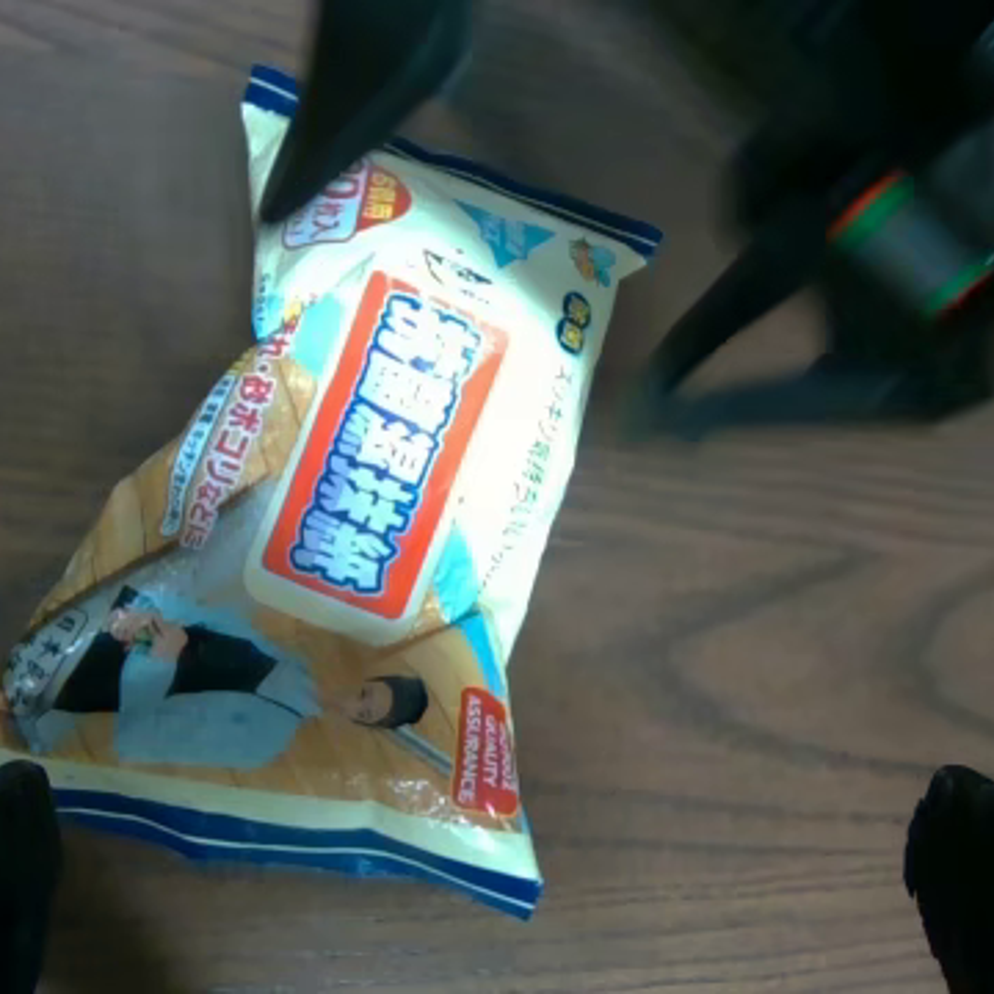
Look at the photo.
> Left or right: where is the snack bag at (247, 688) relative to the jaws? Use a full sentence.
The snack bag lies to the gripper's left.
> Along the approach axis only, how far from the fingertips to the snack bag? No need to be exact. Use a full sentence.
To be level with the snack bag, the gripper must still advance 9 cm.
